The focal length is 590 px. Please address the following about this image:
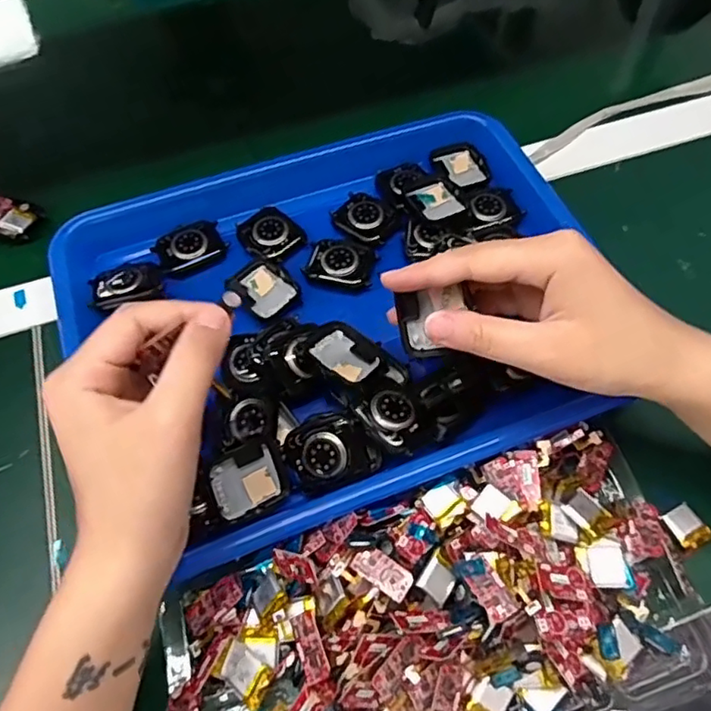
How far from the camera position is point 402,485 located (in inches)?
13.06

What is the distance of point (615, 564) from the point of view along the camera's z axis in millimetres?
289

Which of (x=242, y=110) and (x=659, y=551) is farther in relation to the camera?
(x=242, y=110)

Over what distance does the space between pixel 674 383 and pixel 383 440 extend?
13.9 cm

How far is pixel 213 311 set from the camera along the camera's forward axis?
0.827 feet

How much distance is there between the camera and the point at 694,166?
17.15 inches

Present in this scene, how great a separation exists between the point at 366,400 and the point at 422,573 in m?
0.090

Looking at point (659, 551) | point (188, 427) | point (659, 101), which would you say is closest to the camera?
point (188, 427)

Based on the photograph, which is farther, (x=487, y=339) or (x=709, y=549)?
(x=709, y=549)

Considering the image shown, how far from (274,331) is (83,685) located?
19.7 cm

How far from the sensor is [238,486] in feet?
1.027

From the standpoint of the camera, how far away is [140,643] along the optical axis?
251 mm

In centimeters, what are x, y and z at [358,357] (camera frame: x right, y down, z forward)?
(0.2, 0.1, 34.4)

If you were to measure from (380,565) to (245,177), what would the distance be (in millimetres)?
290

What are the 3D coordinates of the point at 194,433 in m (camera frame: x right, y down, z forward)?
(-0.064, 0.031, 0.234)

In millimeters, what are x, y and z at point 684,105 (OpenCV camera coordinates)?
(287, -219, 507)

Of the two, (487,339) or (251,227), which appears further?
(251,227)

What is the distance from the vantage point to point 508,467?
0.313 meters

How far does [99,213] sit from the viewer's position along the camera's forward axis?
388mm

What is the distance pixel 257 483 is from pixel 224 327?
0.110 metres

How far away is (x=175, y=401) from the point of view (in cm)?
22.5

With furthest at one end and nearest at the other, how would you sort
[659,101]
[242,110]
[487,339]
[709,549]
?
[242,110]
[659,101]
[709,549]
[487,339]

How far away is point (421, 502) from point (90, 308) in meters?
0.232
